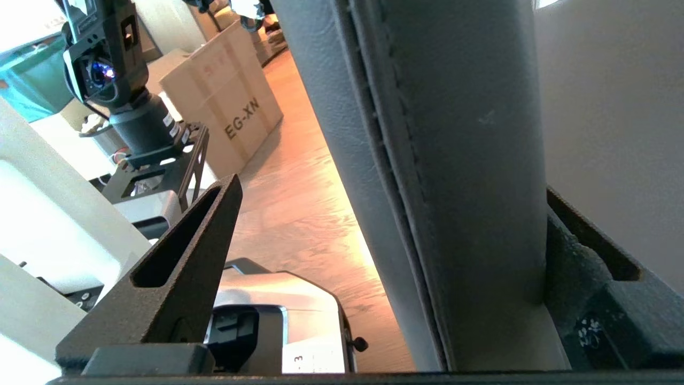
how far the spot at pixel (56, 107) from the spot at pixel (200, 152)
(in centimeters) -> 107.7 centimeters
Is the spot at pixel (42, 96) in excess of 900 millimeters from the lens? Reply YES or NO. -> YES
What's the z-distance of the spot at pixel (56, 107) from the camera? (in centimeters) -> 120.1 centimeters
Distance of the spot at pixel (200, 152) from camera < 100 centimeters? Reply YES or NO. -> YES
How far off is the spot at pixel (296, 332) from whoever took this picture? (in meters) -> 0.543 meters
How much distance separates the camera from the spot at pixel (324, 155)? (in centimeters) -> 130.8 centimeters
